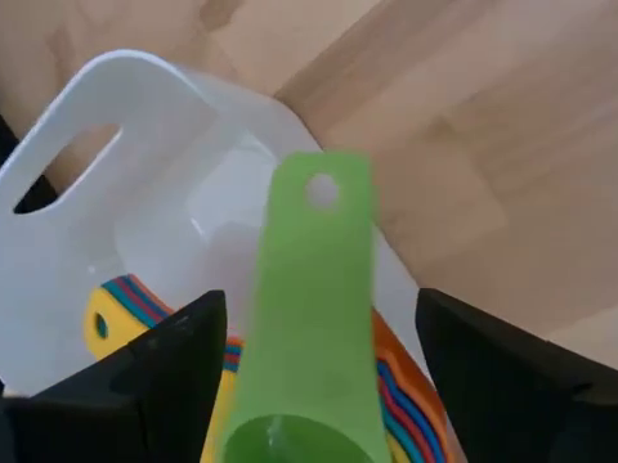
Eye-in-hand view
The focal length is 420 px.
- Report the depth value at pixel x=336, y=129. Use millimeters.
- Pixel x=336, y=129 sits about 177 mm away.
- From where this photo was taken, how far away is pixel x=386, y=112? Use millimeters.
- Pixel x=386, y=112 sits about 169 mm away.
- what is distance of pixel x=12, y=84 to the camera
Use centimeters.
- Maybe 21.8 cm.
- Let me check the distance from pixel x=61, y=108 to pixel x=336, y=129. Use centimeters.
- Just about 10.3 cm.
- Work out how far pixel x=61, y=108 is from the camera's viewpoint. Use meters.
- Its depth is about 0.118 m.
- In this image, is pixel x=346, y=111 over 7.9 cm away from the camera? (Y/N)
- Y.
